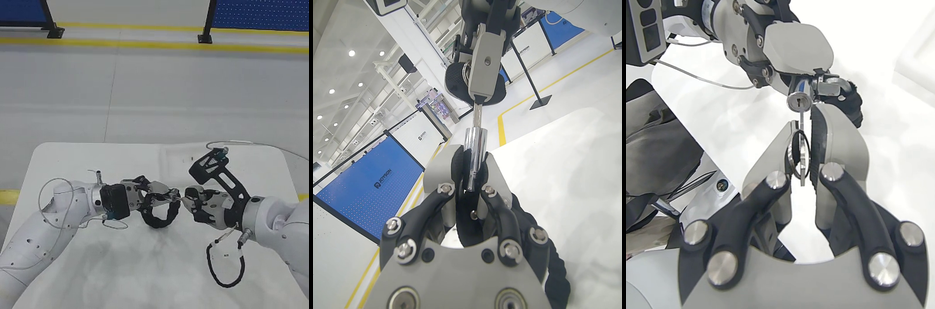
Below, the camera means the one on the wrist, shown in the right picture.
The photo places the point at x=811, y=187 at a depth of 44.8 cm.
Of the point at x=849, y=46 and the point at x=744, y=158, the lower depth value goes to the point at x=849, y=46.
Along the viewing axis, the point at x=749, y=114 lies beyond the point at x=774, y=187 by 41.0 cm.
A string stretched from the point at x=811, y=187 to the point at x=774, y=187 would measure 37.1 cm.
